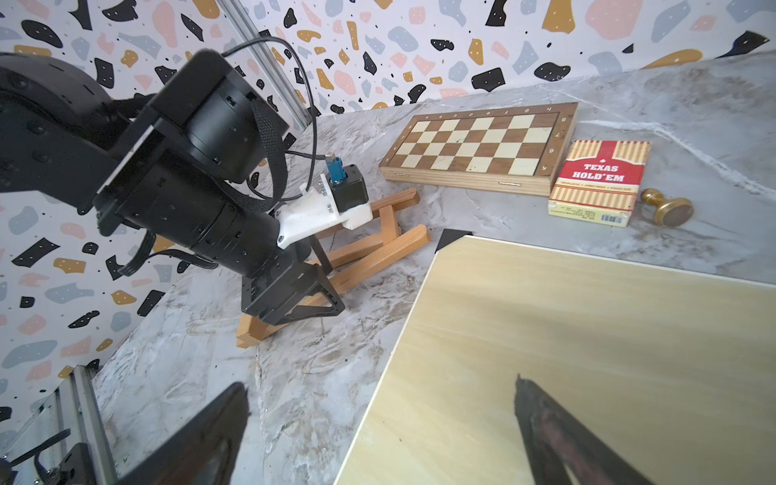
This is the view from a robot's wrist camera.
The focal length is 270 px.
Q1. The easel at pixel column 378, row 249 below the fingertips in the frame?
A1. No.

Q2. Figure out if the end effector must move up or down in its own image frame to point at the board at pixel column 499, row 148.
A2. Up.

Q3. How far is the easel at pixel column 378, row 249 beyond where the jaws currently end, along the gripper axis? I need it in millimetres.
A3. Approx. 223 millimeters.

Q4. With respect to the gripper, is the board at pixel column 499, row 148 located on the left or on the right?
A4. Right.

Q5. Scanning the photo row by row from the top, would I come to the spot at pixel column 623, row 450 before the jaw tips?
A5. No.

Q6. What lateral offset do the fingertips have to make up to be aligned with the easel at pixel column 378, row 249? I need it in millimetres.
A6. 7 millimeters to the left.

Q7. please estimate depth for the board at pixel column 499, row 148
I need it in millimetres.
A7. Approx. 337 millimeters.

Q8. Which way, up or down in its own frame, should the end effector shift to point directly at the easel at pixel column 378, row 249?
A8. Down.

